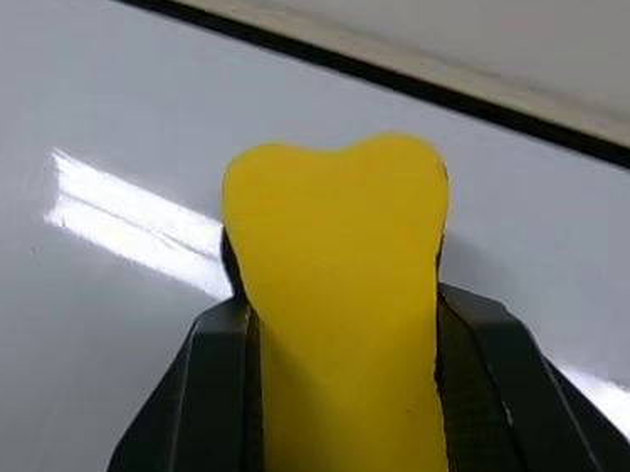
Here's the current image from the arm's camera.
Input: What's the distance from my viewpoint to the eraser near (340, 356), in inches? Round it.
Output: 4 inches
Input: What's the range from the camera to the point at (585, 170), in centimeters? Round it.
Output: 13 centimeters
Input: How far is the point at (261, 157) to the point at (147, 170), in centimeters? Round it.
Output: 4 centimeters
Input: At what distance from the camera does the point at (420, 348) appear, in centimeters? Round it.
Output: 9 centimeters
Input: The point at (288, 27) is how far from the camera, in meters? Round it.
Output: 0.15 meters
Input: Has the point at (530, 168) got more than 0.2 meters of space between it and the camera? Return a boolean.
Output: false
